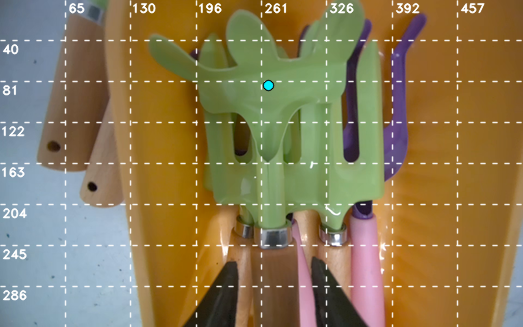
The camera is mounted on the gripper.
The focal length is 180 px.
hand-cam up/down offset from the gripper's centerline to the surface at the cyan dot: 81 millimeters up
